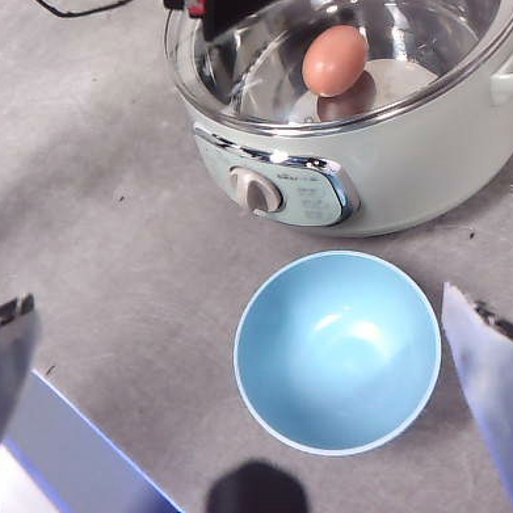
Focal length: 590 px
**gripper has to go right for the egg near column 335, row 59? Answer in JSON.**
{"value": true}

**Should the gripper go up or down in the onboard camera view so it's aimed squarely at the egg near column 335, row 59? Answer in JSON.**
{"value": "up"}

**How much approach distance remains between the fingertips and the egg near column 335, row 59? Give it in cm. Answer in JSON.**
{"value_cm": 31.7}

